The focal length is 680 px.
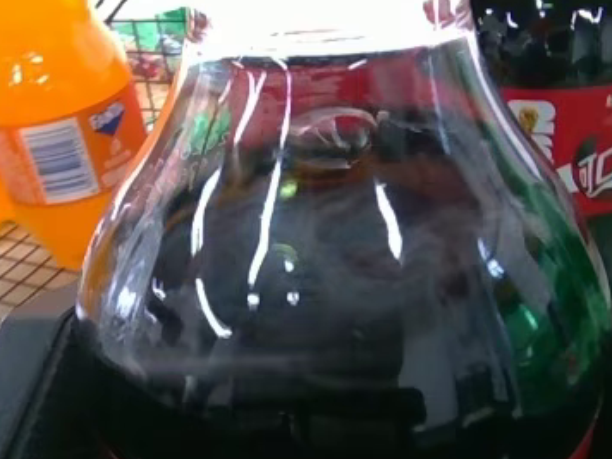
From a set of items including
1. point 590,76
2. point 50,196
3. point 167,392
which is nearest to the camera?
point 167,392

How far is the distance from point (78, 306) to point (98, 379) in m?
0.011

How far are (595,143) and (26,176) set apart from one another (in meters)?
0.204

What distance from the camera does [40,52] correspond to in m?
0.246

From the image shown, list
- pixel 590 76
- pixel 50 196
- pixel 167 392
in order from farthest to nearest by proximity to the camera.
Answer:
pixel 50 196 > pixel 590 76 > pixel 167 392

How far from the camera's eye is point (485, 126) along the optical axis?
0.073m

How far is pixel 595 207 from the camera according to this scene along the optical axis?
169 millimetres

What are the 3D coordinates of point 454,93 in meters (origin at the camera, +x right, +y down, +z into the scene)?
(0.015, -0.014, 0.072)

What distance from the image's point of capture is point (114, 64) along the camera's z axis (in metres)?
0.266

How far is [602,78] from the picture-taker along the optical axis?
152mm

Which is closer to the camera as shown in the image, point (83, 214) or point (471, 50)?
point (471, 50)

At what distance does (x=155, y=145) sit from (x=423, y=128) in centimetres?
2.9

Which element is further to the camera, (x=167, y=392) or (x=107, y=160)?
(x=107, y=160)

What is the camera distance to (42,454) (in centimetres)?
6.4

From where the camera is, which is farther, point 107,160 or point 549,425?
point 107,160

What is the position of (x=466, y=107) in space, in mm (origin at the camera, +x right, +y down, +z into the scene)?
(17, -13, 73)

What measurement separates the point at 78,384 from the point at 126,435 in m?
0.011

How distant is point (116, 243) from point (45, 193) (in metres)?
0.214

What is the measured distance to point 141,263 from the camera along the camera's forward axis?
68mm

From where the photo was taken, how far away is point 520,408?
6.3cm

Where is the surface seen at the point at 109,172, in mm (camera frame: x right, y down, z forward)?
(-80, -23, 273)

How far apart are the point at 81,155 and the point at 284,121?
213 mm

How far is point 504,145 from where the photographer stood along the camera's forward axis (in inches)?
2.91
